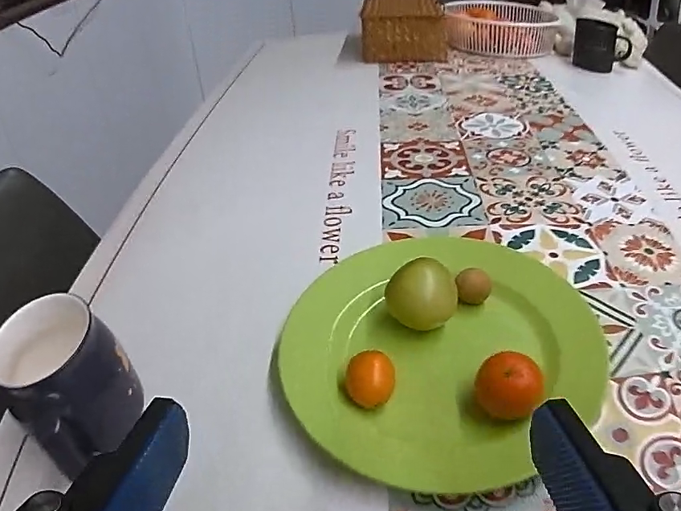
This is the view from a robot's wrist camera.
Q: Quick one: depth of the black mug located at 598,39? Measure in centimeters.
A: ~77.5 cm
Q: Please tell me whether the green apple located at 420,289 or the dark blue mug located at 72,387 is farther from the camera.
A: the green apple
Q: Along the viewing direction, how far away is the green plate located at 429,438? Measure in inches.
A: ~10.9 in
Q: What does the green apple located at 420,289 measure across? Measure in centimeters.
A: ~4.8 cm
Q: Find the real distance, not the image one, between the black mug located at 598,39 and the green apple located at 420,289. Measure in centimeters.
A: ~75.7 cm
